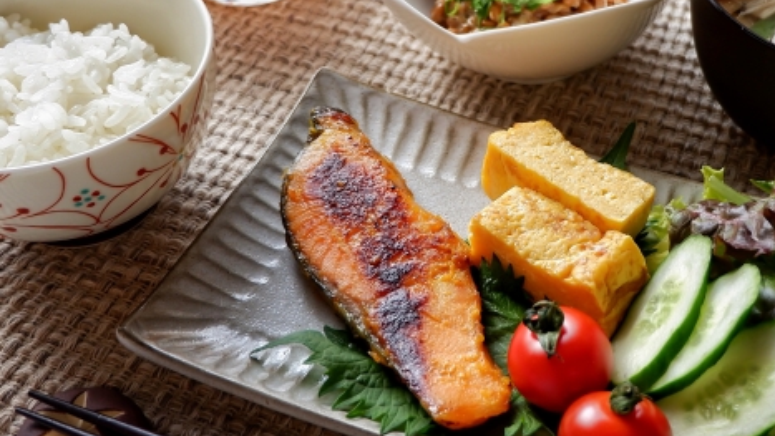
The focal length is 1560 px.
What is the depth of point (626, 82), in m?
0.580
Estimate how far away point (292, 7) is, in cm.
61.0
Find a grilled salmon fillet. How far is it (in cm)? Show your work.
Location: (390, 271)
Edges: (311, 115), (483, 420)
Apparent span = √((483 − 311)² + (420 − 115)²) = 350 px
Real span ≈ 10.6 cm
Depth = focal length × real span ÷ apparent span = 1560 × 10.6 ÷ 350 = 47.2 cm
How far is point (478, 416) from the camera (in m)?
0.437
